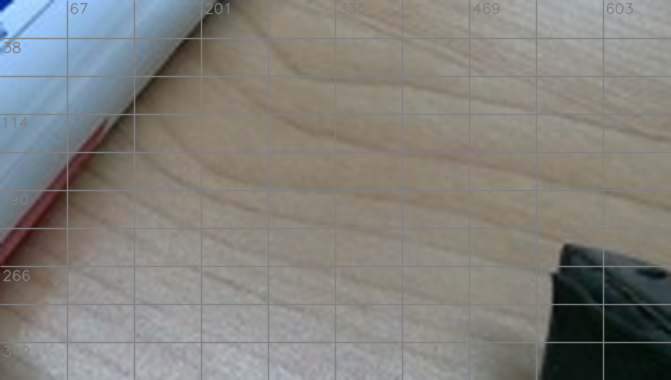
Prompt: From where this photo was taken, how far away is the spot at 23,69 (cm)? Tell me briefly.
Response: Approximately 10.0 cm.

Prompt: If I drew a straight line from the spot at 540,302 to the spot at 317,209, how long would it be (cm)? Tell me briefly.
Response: Around 3.5 cm.

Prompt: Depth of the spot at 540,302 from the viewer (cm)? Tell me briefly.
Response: Somewhere near 11.8 cm.

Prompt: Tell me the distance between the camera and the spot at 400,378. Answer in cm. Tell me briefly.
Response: Looks like 10.9 cm.

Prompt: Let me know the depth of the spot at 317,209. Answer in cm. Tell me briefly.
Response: Maybe 12.2 cm.

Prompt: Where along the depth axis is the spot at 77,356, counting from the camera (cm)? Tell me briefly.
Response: 10.4 cm from the camera.

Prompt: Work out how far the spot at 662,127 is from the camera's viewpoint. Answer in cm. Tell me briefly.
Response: 14.0 cm.

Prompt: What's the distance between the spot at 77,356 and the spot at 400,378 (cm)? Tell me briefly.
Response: About 4.5 cm.

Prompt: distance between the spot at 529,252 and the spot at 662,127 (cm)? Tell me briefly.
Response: approx 3.5 cm

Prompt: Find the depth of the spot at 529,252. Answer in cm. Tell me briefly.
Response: Roughly 12.3 cm.

